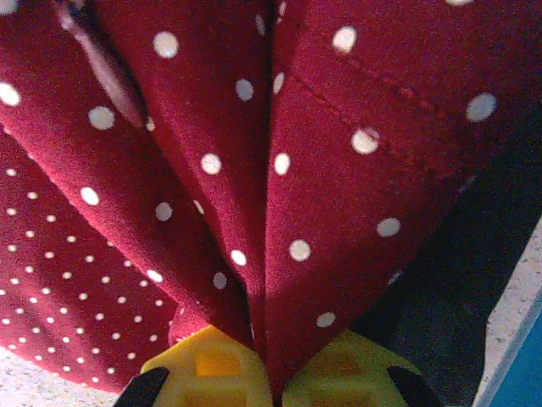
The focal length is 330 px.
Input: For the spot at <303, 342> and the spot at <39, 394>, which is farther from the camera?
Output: The spot at <39, 394>
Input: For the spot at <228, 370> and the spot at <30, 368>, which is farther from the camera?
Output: The spot at <30, 368>
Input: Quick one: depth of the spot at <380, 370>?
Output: 6.1 cm
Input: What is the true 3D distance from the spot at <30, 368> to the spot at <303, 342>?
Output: 24.2 cm
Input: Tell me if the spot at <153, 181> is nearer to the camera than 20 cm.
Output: Yes
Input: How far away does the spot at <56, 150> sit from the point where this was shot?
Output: 6.1 cm
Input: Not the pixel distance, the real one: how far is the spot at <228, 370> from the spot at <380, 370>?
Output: 2.9 cm
